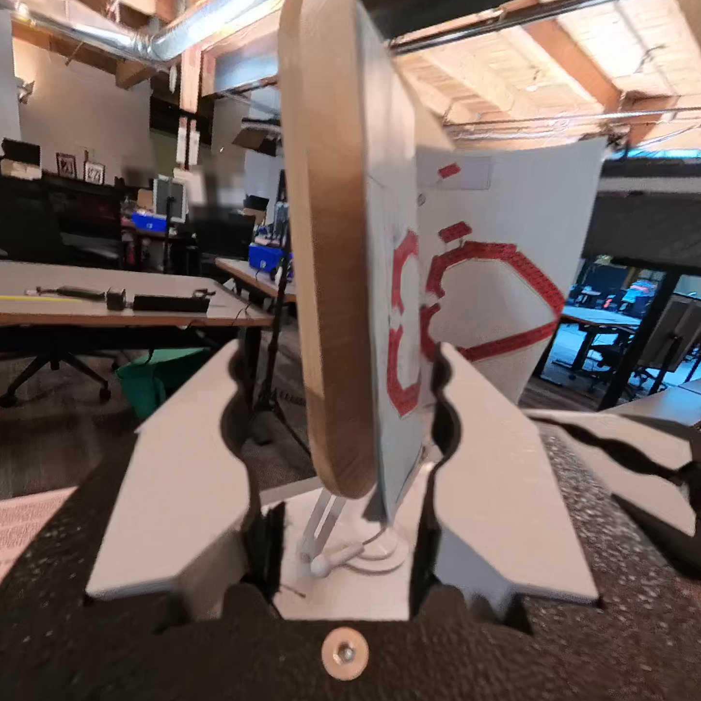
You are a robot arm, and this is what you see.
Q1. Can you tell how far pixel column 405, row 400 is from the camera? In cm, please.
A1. 14.8

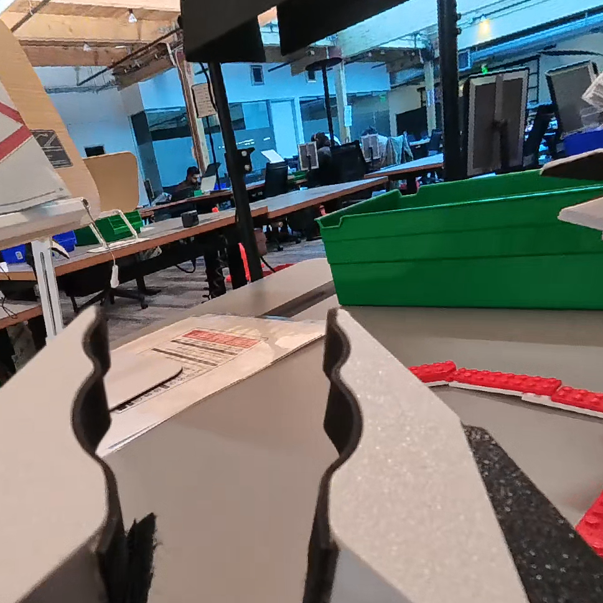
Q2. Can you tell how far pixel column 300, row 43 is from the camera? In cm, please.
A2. 79.9

